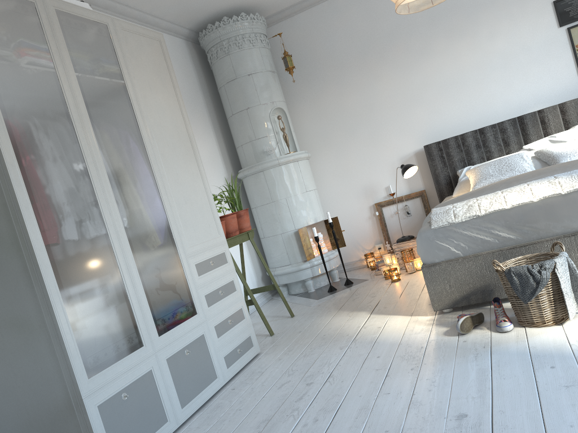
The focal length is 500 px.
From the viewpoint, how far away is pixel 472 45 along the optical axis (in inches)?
183

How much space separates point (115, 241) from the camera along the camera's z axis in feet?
7.79

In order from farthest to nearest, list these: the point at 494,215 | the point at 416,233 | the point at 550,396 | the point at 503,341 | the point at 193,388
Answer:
the point at 416,233
the point at 494,215
the point at 193,388
the point at 503,341
the point at 550,396

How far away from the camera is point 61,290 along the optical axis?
137 inches

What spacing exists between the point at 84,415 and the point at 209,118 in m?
3.55

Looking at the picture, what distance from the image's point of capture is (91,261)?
3.34 m

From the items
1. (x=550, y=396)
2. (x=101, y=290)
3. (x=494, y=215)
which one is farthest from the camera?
(x=101, y=290)

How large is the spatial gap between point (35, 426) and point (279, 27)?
445 centimetres

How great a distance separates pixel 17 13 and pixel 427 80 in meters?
3.59

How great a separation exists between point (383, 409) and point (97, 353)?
187 cm

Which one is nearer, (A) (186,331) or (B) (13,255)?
(B) (13,255)

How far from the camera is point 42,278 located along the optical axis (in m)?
1.96

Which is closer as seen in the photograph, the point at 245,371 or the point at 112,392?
the point at 112,392

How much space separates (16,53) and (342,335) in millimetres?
3105

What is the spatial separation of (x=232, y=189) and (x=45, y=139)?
1.41 metres

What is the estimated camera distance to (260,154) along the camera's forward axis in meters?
4.83

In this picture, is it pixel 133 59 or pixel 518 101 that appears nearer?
pixel 133 59

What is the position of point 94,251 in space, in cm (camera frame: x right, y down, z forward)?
(-131, 18, 337)

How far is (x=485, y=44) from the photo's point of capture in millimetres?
4619

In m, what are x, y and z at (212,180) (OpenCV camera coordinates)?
(-0.73, -0.44, 4.79)

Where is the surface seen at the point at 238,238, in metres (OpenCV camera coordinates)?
(-0.40, 0.10, 3.93)

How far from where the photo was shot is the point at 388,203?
16.9ft

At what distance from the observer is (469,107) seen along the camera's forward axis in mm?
4753
